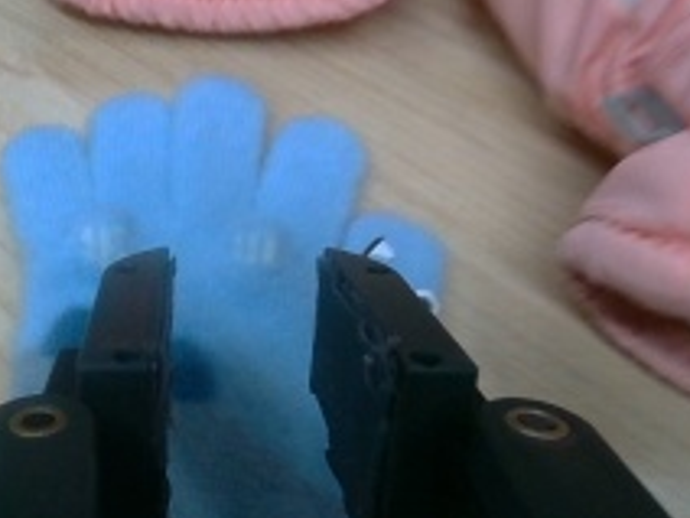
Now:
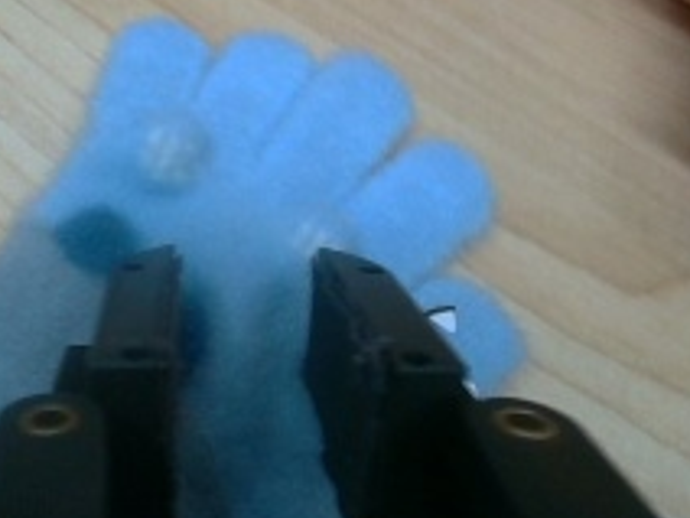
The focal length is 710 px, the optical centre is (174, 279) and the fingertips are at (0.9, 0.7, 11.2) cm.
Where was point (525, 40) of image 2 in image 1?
[400, 170]
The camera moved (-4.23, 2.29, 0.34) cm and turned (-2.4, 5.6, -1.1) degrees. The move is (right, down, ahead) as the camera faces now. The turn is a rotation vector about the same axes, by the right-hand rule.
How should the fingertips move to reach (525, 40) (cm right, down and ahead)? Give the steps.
Same point in image 1: (400, 170)
Lens distortion: small
Corrected for the turn = (400, 170) rotated by (2.4, -5.6, 1.1) degrees = (329, 146)
Shift in x = 329 - 525 = -196 px
Pixels from centre = 329 - 174 = 155 px
Depth = (focal length · move right - pixels from centre · move ahead) / shift = (710 · (-4.23) - 155 · 0.34) / (-196) = (-3003.3 - 52.7) / (-196) = -3056 / (-196) = 15.6 cm
Right of the camera = (x - centre x) · depth / focal length = (525 - 174) · 15.6 / 710 = 7.7 cm
Down from the camera = (y - centre y) · depth / focal length = (40 - 279) · 15.6 / 710 = -5.3 cm
Offset = (right, down, depth) - fingertips = (7.7, -5.3, 15.6) - (0.9, 0.7, 11.2) = (6.8, -6.0, 4.4) cm
Would the fingertips close on that exact spot? no
